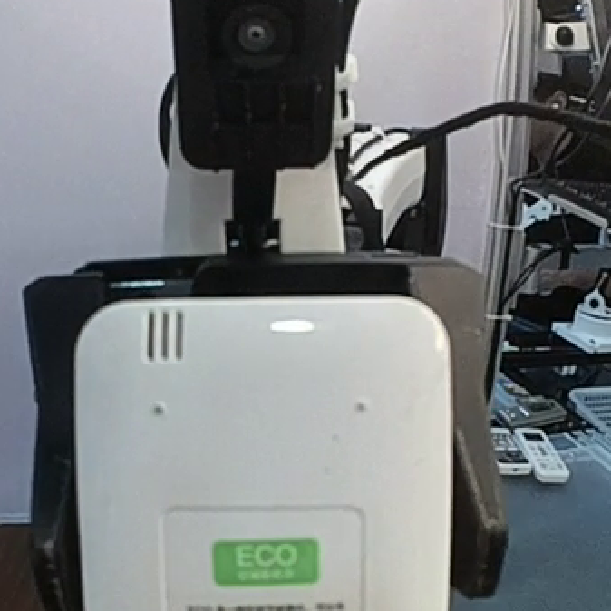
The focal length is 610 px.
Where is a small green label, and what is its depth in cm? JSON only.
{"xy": [242, 562], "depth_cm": 8.2}
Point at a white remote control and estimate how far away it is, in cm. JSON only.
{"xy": [548, 466], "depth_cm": 75.8}
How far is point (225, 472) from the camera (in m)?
0.08
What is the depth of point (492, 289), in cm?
70.7
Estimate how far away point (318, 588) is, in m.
0.08
